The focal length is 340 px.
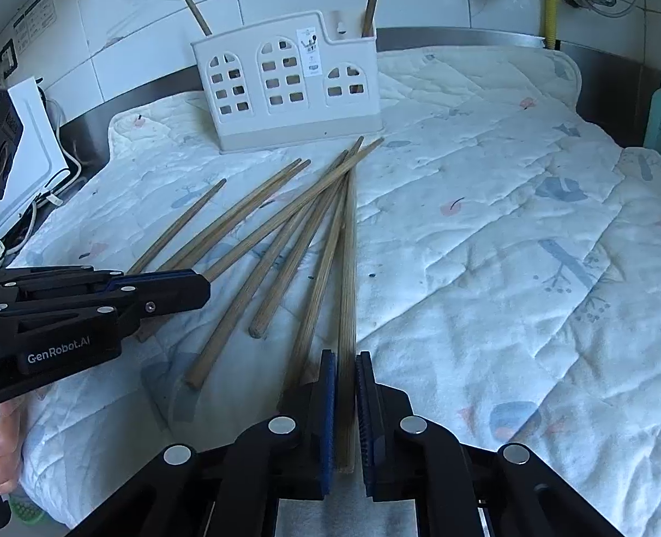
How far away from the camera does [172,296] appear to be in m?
0.15

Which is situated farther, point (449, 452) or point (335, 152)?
point (335, 152)

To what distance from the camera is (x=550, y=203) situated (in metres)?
0.20

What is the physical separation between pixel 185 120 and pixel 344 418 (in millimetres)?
527

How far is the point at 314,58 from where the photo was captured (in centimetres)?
28.4

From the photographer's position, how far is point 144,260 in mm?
218

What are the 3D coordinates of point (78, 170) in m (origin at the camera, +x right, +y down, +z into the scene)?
(-0.544, -0.214, 0.550)

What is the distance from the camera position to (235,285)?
0.602ft

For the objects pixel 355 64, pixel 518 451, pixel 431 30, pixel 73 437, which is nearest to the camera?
pixel 518 451

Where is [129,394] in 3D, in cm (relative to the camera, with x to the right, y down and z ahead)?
(-10.0, 6.1, 13.6)

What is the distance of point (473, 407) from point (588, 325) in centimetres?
7.3

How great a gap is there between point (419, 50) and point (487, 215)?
1.029 ft

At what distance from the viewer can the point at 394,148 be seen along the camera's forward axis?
0.30 metres

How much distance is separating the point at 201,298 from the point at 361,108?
25.7cm

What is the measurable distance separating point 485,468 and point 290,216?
194mm

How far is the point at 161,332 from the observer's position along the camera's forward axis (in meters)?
0.17

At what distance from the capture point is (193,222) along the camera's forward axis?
0.821 feet

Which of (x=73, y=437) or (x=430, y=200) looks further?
(x=430, y=200)

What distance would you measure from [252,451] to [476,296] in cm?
12.3

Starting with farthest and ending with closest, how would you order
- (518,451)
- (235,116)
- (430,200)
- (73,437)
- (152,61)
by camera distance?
(152,61), (235,116), (430,200), (73,437), (518,451)

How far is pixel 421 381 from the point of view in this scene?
0.399 ft

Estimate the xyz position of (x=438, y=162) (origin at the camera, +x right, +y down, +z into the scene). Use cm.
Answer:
(9.1, -9.0, 26.4)

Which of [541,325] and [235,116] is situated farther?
[235,116]
